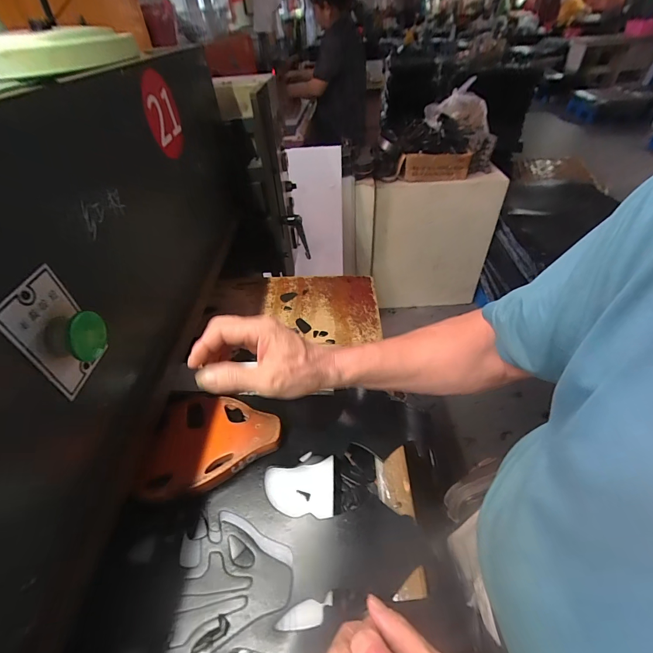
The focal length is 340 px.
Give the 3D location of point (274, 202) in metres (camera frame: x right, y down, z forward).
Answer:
(-0.113, -0.274, 0.751)

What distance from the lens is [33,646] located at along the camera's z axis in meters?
0.292

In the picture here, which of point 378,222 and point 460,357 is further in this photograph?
point 378,222

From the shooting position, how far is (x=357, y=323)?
0.592 m

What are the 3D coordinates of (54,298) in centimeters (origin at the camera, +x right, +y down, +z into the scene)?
(-21.1, -2.2, 26.6)

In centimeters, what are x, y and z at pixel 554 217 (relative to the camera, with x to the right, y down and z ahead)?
(103.3, -49.4, 153.9)

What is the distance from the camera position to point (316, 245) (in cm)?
159.7

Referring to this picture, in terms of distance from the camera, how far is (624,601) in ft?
0.591

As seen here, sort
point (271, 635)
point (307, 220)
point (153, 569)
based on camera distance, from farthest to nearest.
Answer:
point (307, 220) → point (153, 569) → point (271, 635)

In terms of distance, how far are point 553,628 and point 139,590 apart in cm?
33.1

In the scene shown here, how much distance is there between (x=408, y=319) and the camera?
1887 millimetres

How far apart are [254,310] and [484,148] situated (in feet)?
4.439

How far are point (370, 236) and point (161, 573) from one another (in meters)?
1.537

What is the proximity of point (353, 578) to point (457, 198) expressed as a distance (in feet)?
5.199

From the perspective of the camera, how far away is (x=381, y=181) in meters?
1.454

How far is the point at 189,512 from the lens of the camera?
0.349 metres

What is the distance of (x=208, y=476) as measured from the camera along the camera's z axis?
1.159 feet

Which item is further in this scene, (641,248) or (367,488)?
(367,488)

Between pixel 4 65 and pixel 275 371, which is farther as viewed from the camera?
pixel 4 65

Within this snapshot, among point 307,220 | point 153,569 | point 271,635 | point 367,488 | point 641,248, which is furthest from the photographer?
point 307,220

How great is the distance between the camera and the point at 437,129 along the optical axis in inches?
58.05

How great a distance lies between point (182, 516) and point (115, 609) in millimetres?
83

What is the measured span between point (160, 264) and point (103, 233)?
0.098 meters
